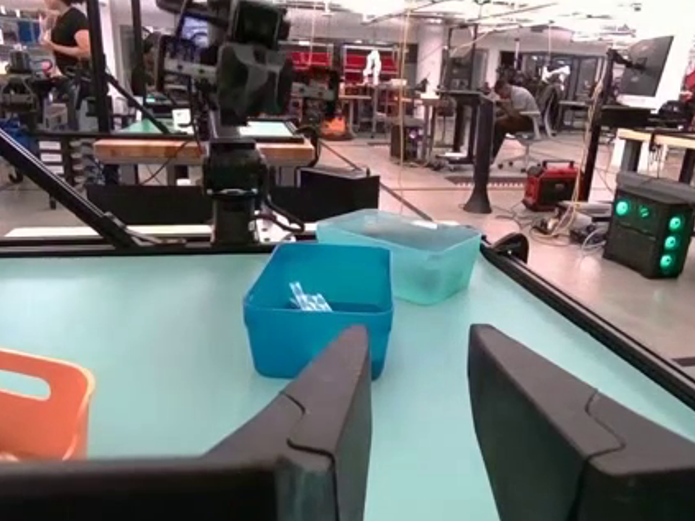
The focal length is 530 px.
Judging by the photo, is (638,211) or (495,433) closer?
(495,433)

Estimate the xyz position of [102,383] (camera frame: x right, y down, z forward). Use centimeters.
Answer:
(-19.7, 10.0, 43.2)

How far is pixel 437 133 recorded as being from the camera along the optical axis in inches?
201.97

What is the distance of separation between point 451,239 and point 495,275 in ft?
0.283

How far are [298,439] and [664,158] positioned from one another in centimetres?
444.5

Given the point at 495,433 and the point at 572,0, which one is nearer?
the point at 495,433

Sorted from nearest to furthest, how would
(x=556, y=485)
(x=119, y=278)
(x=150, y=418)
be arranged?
(x=556, y=485), (x=150, y=418), (x=119, y=278)

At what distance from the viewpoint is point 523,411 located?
0.246 ft

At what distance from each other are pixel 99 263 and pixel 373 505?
53.8 cm

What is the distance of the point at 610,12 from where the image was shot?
4.229 metres

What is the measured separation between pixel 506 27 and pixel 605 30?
0.806 m

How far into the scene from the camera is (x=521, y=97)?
453.6cm

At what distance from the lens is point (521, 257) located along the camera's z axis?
791mm

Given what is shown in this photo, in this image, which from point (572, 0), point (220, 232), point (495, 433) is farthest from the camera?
point (572, 0)

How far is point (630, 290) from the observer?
3.313 m

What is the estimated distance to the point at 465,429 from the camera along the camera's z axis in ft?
1.256

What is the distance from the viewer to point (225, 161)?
0.707 metres

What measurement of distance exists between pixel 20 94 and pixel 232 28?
322.6 cm

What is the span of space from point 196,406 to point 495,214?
4635 millimetres

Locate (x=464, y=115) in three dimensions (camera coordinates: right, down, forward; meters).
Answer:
(1.089, -1.342, 4.919)

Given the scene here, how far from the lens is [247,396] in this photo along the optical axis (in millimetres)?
419

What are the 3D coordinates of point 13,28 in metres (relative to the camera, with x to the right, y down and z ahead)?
(-2.410, -1.677, 3.917)

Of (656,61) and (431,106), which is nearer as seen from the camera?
(656,61)
